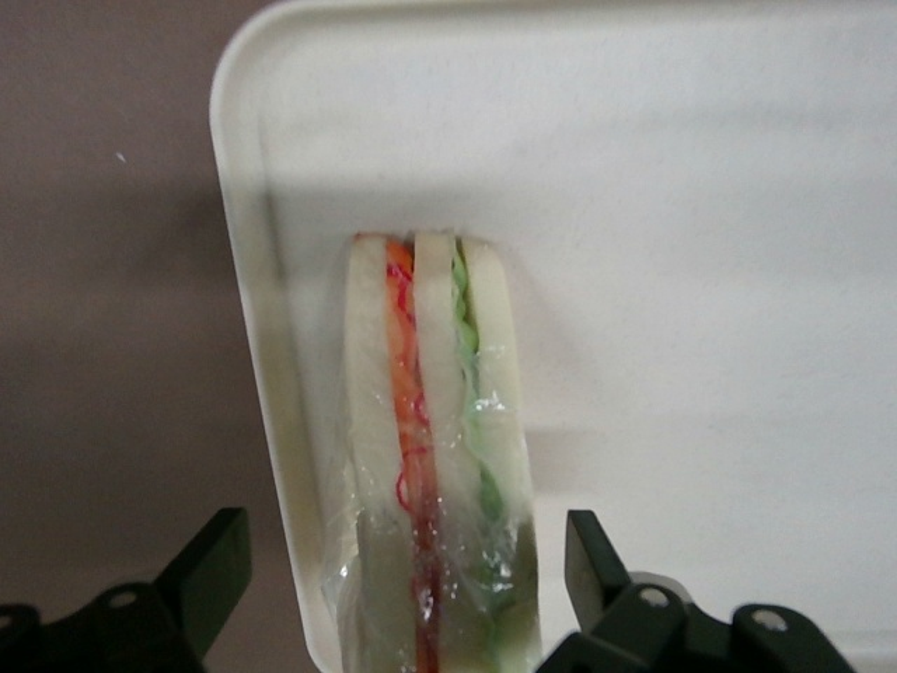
1. how far left or right do the fingers have to go to be in line with the plastic-wrapped sandwich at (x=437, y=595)
Report lengths in cm. Format: JSON Positive means right.
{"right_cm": 0.8}
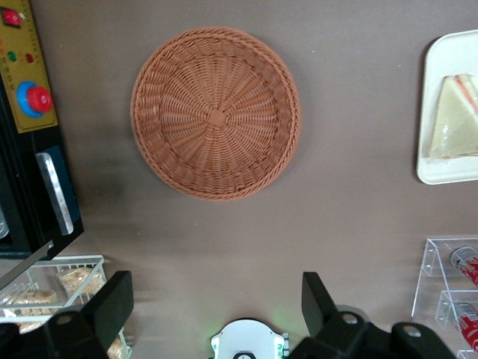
2. how far left or right do the fingers have to go to be in line with the round reddish-brown basket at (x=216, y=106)
Report lengths in cm. Format: JSON Count right as positive.
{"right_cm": -2.9}
